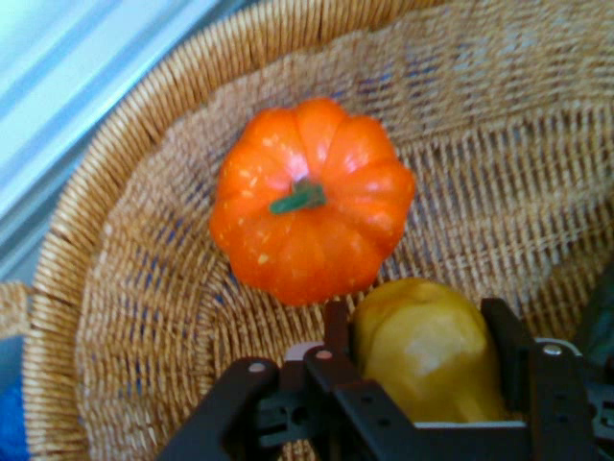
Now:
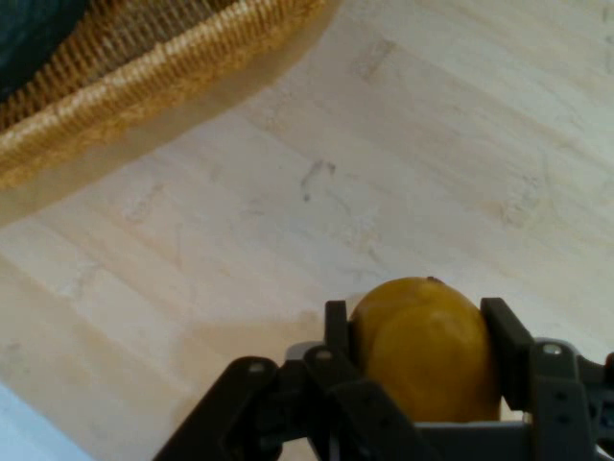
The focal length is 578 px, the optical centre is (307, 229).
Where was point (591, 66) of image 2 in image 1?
out of view
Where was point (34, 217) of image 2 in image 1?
out of view
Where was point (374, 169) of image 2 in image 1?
out of view
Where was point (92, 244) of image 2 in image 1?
out of view
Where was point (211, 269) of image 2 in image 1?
out of view
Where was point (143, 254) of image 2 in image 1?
out of view
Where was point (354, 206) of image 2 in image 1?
out of view
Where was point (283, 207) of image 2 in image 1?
out of view
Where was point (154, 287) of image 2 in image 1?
out of view
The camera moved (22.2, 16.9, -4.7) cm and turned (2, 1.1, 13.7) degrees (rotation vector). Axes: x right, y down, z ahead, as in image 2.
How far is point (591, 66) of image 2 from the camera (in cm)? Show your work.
In image 1: out of view, so can't triangulate
Depth by eye ≈ 25.5 cm
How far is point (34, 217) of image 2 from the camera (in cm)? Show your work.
In image 1: out of view, so can't triangulate
Depth by eye ≈ 26.2 cm
